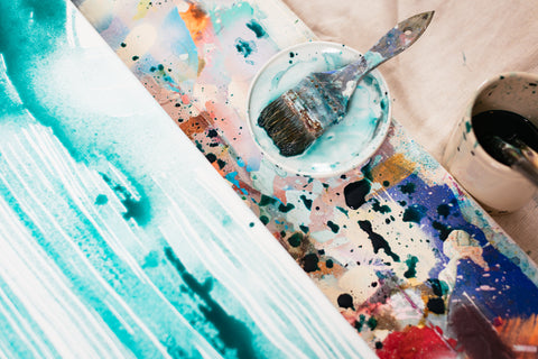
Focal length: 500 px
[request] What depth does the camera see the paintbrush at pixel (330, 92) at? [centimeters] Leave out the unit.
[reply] 47.1
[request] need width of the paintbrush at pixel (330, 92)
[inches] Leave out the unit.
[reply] 1.8
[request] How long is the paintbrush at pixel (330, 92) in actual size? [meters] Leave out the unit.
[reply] 0.192
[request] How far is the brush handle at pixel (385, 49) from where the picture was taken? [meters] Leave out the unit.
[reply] 0.458
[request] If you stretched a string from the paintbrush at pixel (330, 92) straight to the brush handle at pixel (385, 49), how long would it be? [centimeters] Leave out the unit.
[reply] 6.3
